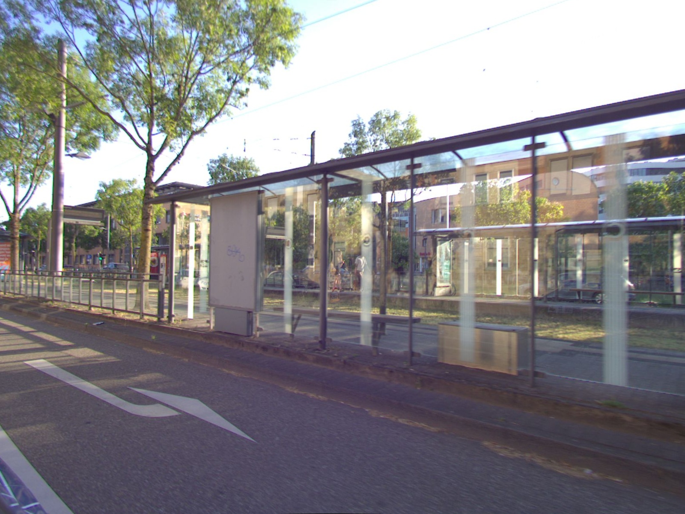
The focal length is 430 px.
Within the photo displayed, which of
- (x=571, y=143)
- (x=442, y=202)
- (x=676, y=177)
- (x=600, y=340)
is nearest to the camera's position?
(x=571, y=143)

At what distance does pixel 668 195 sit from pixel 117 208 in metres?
37.5

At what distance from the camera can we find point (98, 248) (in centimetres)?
7043

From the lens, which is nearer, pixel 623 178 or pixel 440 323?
pixel 623 178

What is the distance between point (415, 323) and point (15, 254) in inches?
679

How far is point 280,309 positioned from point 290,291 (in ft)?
2.24

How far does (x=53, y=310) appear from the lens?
38.6 ft

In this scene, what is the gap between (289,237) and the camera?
6112 mm

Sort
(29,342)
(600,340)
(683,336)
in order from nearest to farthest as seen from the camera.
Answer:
1. (29,342)
2. (600,340)
3. (683,336)

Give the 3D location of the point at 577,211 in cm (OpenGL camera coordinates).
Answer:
(3631, 678, -6660)

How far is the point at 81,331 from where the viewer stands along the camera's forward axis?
9.10 metres

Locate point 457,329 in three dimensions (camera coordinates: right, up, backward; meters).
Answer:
(2.65, -1.61, -9.87)

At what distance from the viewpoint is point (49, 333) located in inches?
362

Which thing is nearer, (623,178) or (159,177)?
(623,178)

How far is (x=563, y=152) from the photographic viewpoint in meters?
5.24

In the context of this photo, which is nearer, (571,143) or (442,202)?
(571,143)

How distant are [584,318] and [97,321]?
12.5 meters

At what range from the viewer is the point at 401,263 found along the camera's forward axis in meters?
45.5

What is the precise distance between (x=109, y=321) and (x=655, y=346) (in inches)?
432

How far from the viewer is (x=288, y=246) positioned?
6195 millimetres

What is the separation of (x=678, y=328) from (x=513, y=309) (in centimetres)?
393

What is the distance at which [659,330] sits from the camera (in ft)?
33.0

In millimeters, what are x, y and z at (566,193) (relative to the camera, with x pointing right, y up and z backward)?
(32941, 9013, -63384)
